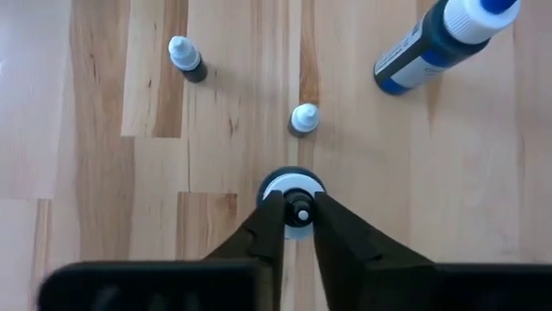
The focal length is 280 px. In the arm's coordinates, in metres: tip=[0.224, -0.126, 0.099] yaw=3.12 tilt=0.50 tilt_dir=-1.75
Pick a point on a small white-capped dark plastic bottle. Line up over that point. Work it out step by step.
Small white-capped dark plastic bottle: at (303, 215)
Where the gripper would land: (303, 207)
Gap right in the picture: about -0.002 m
Gap up in the picture: about -0.003 m
Picture right, in the arm's axes = (cos(yaw), sin(yaw)) = (cos(3.12), sin(3.12)) = (-1.000, 0.022)
Picture up, in the arm's axes = (-sin(yaw), cos(yaw)) = (-0.022, -1.000)
Move = gap right * picture right + gap up * picture up = -0.002 * (-1.000, 0.022) + (-0.003) * (-0.022, -1.000) = (0.002, 0.003) m
Target = tip + move = (0.224, -0.126) + (0.002, 0.003) = (0.226, -0.123) m
Distance to move = sqrt(0.002^2 + 0.003^2) = 0.004 m
Lined up to begin with (within 0.02 m)? 0.004 < 0.02, so yes
